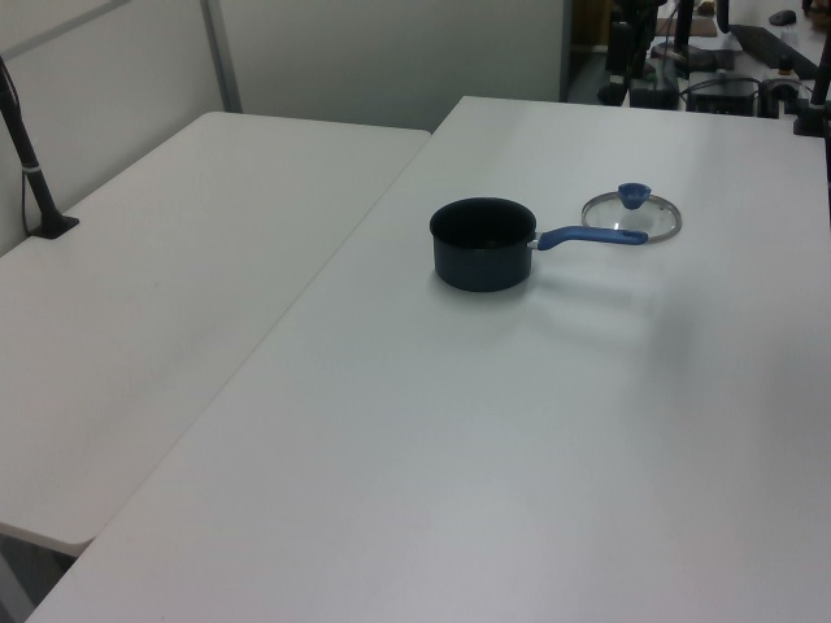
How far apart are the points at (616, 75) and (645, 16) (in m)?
0.09
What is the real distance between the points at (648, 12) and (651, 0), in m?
0.06
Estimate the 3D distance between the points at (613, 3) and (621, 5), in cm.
1.3
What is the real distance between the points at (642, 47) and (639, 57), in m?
0.01
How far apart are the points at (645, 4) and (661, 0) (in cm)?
2.2
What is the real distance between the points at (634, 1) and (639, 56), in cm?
12.2
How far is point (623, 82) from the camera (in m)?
1.03
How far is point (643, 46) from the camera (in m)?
1.08
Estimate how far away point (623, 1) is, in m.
0.99
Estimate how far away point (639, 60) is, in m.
1.09
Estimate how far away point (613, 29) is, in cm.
97.8
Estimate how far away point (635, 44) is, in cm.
100.9
